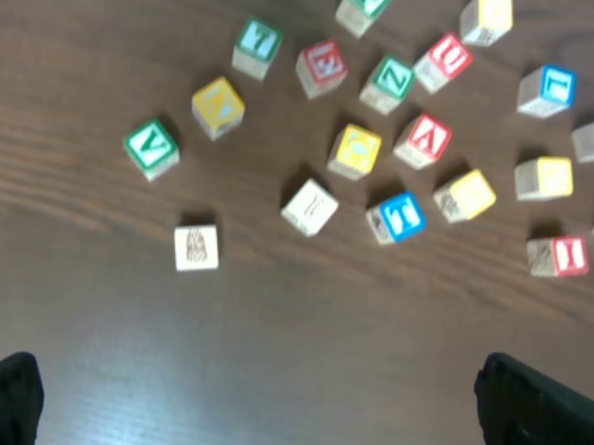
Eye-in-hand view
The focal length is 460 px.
- To switch this shot from landscape to portrait, suppose you rotate it a quarter turn to the left, counterclockwise. Would the yellow-topped cube at pixel <486, 17> then sit above or below the yellow cube at pixel <219, 108>?
- above
- Of two statements, 'the yellow-topped cube at pixel <486, 17> is left of the centre' and 'the yellow-topped cube at pixel <486, 17> is right of the centre', which is false, the second or the first?
- the first
- If I nudge the yellow cube at pixel <219, 108> away from the yellow block at pixel <471, 191>, which way does it travel in the photo, right or left?
- left
